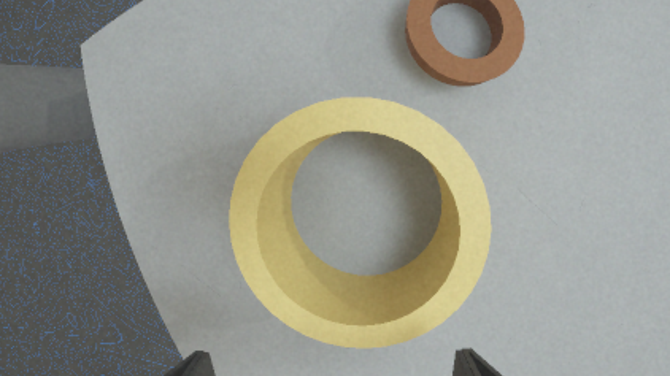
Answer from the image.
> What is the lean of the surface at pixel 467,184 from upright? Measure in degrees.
90
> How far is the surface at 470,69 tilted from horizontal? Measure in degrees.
0
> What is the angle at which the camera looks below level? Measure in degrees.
76
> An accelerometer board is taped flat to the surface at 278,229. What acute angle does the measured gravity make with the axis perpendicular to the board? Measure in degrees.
90
